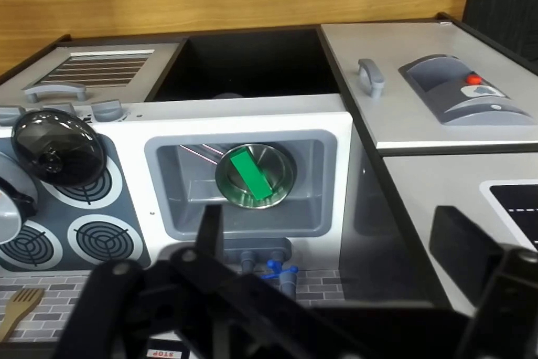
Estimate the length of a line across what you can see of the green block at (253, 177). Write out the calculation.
Real span ≈ 9.4 cm
Opposite edges: (236, 149), (266, 198)
Span in pixels = √((266 − 236)² + (198 − 149)²) = 57 px
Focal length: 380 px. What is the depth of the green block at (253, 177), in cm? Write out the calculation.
Distance = focal length × real span ÷ span in pixels = 380 × 9.4 ÷ 57 = 62.7 cm
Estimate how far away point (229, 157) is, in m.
0.59
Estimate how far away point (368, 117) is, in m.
0.46
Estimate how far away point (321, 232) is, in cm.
58.4
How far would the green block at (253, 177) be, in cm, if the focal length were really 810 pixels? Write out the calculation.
Distance = focal length × real span ÷ span in pixels = 810 × 9.4 ÷ 57 = 133.6 cm
